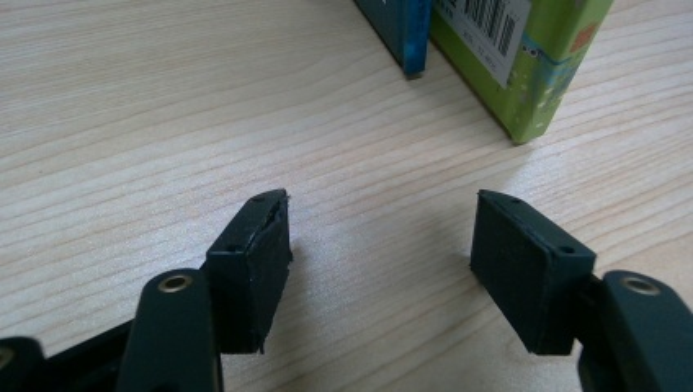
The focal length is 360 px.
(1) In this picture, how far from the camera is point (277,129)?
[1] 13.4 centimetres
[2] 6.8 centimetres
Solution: [1] 13.4 centimetres
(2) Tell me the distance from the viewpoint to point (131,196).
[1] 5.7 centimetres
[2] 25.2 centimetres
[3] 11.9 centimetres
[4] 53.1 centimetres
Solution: [3] 11.9 centimetres
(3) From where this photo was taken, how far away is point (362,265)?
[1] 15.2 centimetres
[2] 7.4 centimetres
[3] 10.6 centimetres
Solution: [3] 10.6 centimetres
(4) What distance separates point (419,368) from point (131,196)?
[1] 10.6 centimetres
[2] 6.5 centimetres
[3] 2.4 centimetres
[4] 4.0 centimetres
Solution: [1] 10.6 centimetres
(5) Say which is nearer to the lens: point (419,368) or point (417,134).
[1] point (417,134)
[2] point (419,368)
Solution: [2] point (419,368)
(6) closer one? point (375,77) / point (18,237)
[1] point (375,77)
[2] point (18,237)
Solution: [2] point (18,237)
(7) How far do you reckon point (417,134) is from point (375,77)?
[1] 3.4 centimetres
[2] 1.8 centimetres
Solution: [1] 3.4 centimetres
